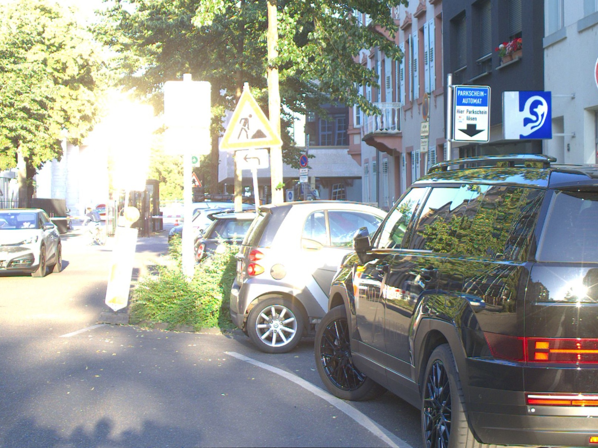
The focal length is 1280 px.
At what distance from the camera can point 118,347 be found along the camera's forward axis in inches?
539

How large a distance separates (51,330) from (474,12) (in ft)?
54.8

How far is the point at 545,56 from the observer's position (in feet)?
76.2

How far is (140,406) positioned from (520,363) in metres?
4.13

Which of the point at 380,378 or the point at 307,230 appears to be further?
the point at 307,230

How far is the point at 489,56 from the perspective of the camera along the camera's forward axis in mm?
28498

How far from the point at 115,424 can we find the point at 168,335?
6.59 m

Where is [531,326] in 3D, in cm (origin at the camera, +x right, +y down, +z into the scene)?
(108, 48, 598)

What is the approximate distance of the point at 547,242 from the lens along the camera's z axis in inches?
240

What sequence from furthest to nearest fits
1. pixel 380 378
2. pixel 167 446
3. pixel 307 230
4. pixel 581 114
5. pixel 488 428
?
pixel 581 114 > pixel 307 230 > pixel 380 378 > pixel 167 446 > pixel 488 428

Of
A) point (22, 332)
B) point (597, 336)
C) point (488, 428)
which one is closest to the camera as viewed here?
point (597, 336)

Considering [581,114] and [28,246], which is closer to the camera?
[581,114]

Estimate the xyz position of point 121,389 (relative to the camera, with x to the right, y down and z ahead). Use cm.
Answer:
(-144, 133, 1039)

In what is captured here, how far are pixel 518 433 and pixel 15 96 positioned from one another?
37482mm

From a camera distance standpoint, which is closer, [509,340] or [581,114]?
[509,340]

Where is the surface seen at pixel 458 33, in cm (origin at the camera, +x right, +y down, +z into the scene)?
(389, -462, 3115)

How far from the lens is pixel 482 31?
28603mm

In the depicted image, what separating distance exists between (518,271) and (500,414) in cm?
69

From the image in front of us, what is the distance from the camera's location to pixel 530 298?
5.94 metres

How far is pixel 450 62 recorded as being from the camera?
3387cm

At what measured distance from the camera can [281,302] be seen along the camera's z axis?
42.2ft

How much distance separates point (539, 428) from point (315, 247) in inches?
280

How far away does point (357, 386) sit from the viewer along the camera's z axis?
9662 mm
